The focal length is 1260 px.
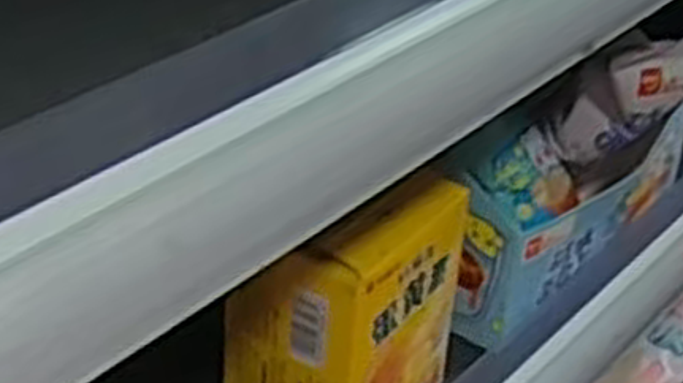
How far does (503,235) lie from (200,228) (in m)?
0.288

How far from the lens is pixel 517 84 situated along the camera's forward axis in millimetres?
425

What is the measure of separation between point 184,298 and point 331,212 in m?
0.061

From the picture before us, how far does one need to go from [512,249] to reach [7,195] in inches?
13.26

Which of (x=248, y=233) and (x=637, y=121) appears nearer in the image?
(x=248, y=233)

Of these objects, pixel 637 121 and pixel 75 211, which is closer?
pixel 75 211

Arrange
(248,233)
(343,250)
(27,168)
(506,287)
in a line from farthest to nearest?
(506,287), (343,250), (248,233), (27,168)

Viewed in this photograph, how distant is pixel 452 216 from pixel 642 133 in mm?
171

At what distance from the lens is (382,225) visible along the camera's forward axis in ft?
1.619

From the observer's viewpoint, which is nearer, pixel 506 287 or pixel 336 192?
pixel 336 192

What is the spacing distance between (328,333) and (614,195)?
21.5cm

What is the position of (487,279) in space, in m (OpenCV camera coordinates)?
(0.068, 0.041, 0.589)

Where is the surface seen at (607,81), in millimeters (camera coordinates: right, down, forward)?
(137, -57, 648)

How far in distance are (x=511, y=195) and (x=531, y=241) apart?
0.060 m

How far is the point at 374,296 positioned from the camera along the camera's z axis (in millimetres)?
485

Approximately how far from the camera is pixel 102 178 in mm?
295

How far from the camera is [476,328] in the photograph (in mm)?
598

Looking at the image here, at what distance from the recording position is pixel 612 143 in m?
0.658

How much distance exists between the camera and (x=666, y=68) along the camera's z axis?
629 mm

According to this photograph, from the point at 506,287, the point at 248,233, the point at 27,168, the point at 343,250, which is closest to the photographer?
the point at 27,168

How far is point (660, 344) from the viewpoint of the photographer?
97.2 cm

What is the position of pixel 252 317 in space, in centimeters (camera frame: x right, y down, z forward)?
(-3.6, 5.2, 51.3)

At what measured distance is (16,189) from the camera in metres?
0.281
